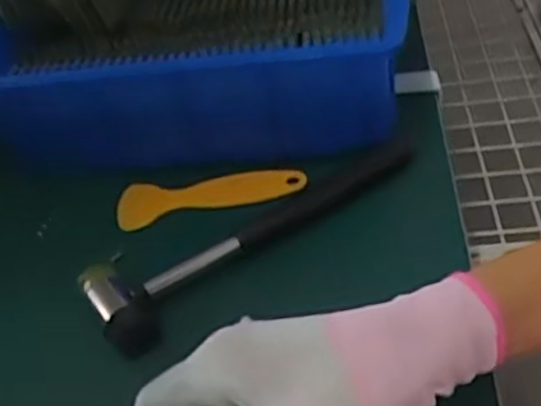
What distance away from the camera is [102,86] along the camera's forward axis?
1.597ft

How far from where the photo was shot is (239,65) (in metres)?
0.464

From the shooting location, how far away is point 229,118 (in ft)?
1.695

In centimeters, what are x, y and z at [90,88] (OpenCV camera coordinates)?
(-11.4, -7.2, 48.8)

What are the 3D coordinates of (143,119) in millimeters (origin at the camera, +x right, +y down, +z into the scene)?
(-85, -56, 518)

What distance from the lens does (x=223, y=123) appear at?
1.711 feet

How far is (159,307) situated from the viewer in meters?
0.424

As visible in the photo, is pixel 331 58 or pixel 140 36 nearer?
pixel 331 58

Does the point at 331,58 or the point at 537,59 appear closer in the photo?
the point at 331,58

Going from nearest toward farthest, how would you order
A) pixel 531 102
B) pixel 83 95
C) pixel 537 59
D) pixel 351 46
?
pixel 351 46 → pixel 83 95 → pixel 531 102 → pixel 537 59

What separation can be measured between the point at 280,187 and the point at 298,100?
58mm

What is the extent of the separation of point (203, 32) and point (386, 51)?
169 mm

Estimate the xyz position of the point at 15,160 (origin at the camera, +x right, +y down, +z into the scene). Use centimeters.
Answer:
(-18.4, -3.0, 55.9)

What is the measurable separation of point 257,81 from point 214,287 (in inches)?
5.28

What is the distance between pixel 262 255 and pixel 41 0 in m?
0.256

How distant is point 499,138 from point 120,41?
431 mm

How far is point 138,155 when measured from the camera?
1.823 ft

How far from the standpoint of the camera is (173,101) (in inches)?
19.67

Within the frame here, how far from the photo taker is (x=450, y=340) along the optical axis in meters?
0.297

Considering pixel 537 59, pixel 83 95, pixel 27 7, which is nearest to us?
pixel 83 95

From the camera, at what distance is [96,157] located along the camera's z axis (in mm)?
558

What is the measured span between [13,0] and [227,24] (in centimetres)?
15.0
